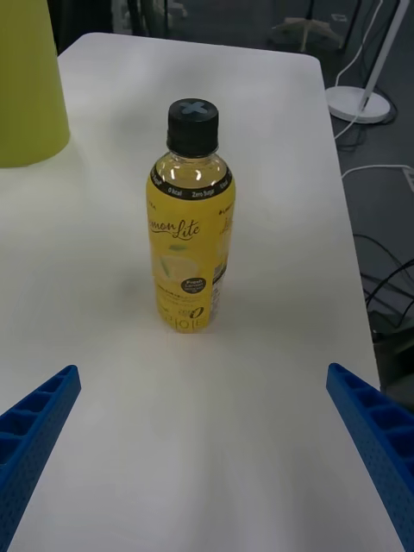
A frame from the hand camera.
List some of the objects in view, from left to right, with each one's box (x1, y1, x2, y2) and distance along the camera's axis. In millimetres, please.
1. yellow-green container: [0, 0, 70, 167], 465 mm
2. yellow lemon drink bottle: [147, 98, 235, 333], 211 mm
3. white round stand base: [326, 86, 391, 124], 2270 mm
4. black cable: [353, 233, 414, 284], 1415 mm
5. black cable: [361, 273, 414, 299], 1335 mm

